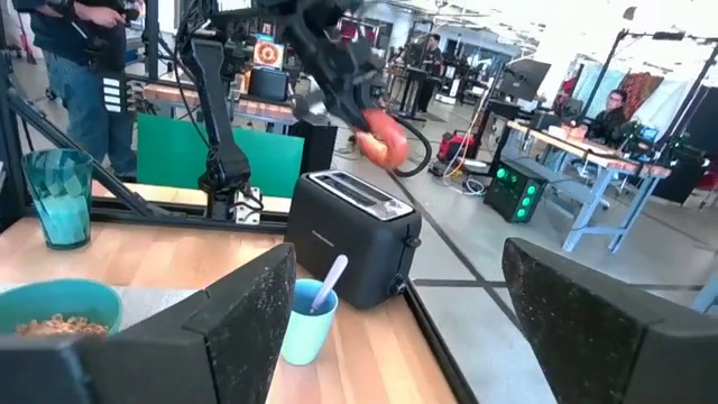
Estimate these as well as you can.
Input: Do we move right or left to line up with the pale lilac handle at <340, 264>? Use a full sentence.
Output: To reach the pale lilac handle at <340, 264>, the hand has to go left.
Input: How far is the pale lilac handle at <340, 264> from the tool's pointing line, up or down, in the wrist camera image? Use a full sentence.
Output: In the gripper's frame, the pale lilac handle at <340, 264>'s up/down displacement from the approach line is 21.1cm down.
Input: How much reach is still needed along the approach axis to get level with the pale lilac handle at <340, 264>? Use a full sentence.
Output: Counting only the direction the gripper points, the pale lilac handle at <340, 264> is ahead of the jaw tips by 35.7cm.
